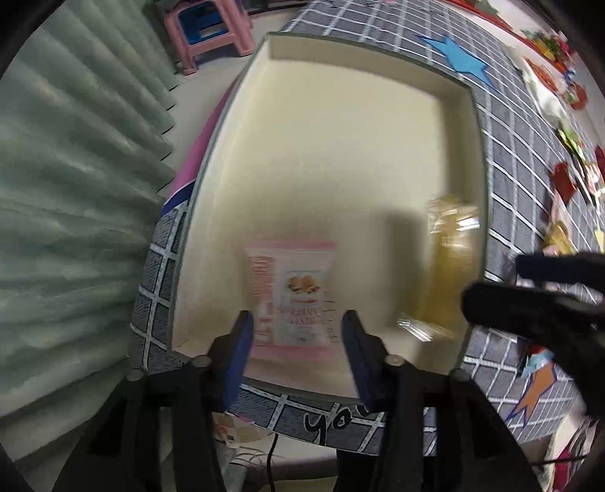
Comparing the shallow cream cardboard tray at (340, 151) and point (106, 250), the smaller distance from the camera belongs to the shallow cream cardboard tray at (340, 151).
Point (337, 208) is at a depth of 0.17 metres.
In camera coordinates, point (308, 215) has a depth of 0.17 metres.
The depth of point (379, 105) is 0.17 metres.
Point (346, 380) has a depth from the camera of 0.15 metres.
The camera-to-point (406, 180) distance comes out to 0.16 metres.
